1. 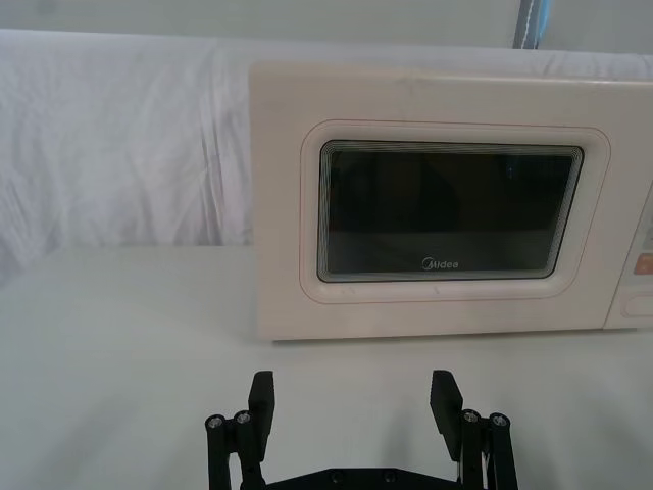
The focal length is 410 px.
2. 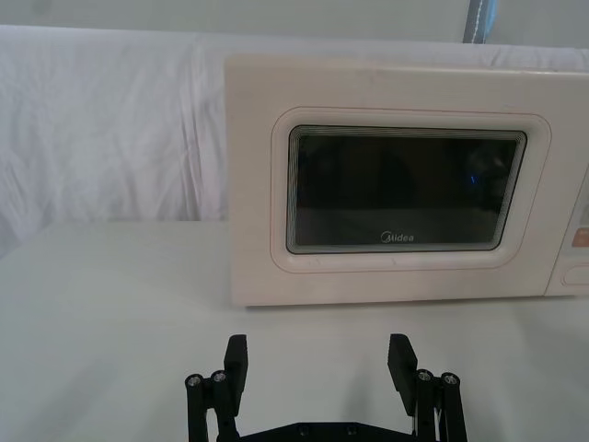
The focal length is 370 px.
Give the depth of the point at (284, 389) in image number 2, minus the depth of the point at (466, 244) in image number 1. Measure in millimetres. -66 mm
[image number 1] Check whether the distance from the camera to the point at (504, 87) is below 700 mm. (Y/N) Y
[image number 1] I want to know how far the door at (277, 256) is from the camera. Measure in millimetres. 342 mm
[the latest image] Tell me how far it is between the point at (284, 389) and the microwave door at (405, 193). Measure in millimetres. 209 mm
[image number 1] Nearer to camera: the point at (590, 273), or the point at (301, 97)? the point at (301, 97)
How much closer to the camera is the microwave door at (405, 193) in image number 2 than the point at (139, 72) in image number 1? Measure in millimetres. 243 mm
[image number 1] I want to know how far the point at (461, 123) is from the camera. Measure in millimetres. 317 mm
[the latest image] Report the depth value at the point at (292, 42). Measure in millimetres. 617 mm
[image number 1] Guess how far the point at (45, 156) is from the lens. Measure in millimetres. 625 mm
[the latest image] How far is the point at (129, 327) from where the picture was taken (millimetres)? 370 mm
